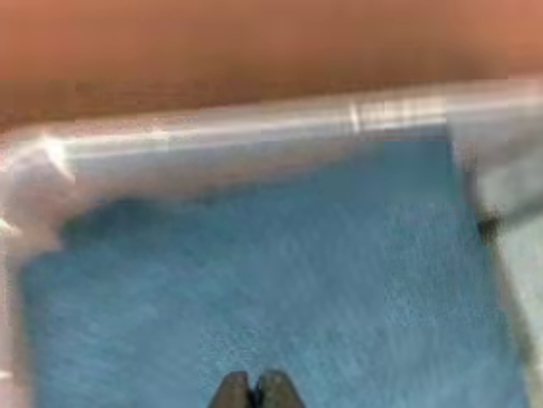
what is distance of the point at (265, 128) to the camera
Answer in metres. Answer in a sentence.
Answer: In this image, the depth of the point at (265, 128) is roughly 0.263 m.
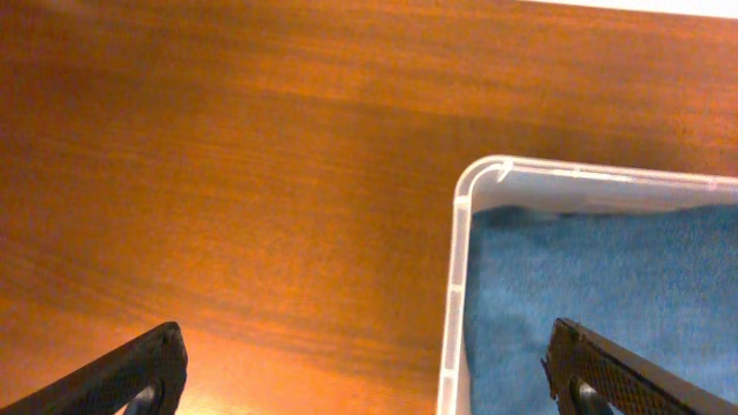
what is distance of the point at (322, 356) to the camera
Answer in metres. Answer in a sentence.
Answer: In this image, the depth of the point at (322, 356) is roughly 0.363 m.
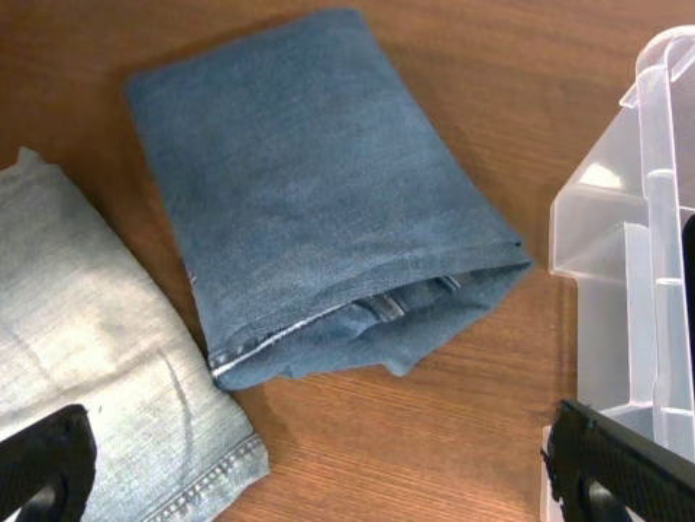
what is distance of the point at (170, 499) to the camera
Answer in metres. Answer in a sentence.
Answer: In this image, the depth of the point at (170, 499) is roughly 0.243 m.
